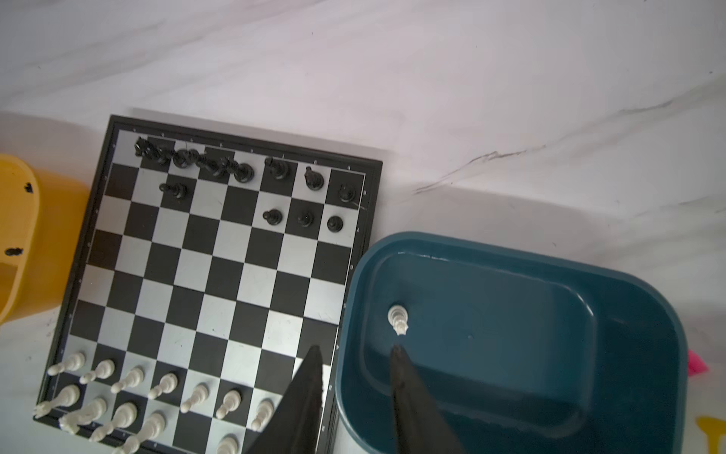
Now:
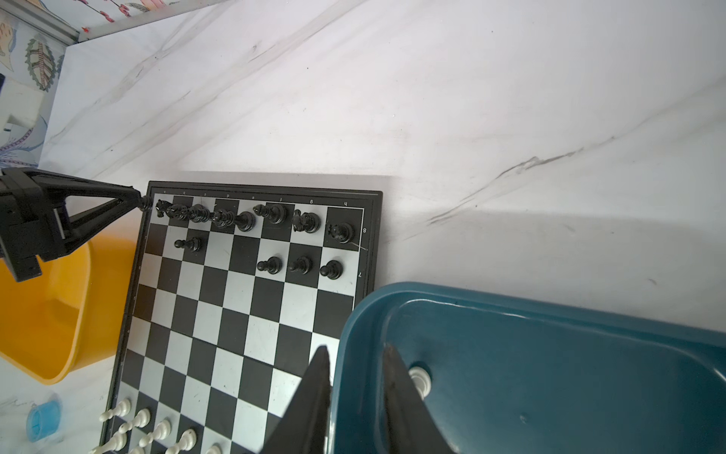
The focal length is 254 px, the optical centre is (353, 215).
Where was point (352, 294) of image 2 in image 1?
[350, 246]
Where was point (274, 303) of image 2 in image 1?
[272, 253]
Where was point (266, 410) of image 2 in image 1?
[259, 347]
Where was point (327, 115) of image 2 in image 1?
[330, 84]
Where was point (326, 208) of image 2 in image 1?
[329, 169]
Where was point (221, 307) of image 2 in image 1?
[211, 255]
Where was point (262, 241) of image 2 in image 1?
[261, 193]
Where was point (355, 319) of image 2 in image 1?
[366, 261]
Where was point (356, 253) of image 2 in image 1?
[356, 212]
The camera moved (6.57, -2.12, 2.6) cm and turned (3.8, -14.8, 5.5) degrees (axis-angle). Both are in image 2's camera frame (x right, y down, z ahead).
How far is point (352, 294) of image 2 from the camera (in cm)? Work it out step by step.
Same point in image 1: (350, 246)
Lens distortion: small
Corrected for the turn = (350, 246) rotated by (-3.8, 14.8, -5.5) degrees = (421, 262)
Parallax in x = 421 − 352 = 69 px
Pixels from centre = 421 − 353 = 68 px
Depth = (focal length × move right − pixels from centre × move ahead) / parallax = (254 × 6.57 − 68 × 2.6) / 69 = (1668.78 − 176.8) / 69 = 1491.98 / 69 = 21.6 cm
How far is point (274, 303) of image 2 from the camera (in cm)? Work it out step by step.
Same point in image 1: (272, 253)
Lens distortion: small
Corrected for the turn = (272, 253) rotated by (-3.8, 14.8, -5.5) degrees = (344, 273)
Parallax in x = 344 − 274 = 70 px
Pixels from centre = 344 − 353 = -9 px
Depth = (focal length × move right − pixels from centre × move ahead) / parallax = (254 × 6.57 − (-9) × 2.6) / 70 = (1668.78 − (-23.4)) / 70 = 1692.18 / 70 = 24.2 cm
